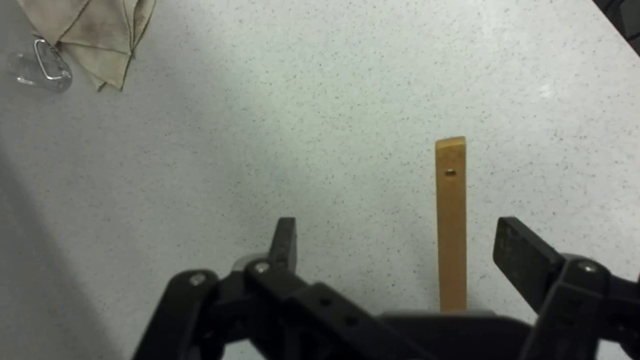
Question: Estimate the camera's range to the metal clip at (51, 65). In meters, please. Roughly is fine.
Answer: 0.42 m

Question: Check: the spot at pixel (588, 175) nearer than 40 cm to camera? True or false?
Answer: True

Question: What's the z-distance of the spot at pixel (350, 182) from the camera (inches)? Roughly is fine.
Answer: 13 in

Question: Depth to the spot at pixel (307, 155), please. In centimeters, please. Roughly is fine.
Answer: 34 cm

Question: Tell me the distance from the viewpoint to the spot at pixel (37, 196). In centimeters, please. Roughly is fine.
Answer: 46 cm

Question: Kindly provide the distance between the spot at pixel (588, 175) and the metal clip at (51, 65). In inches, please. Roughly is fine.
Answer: 21 in

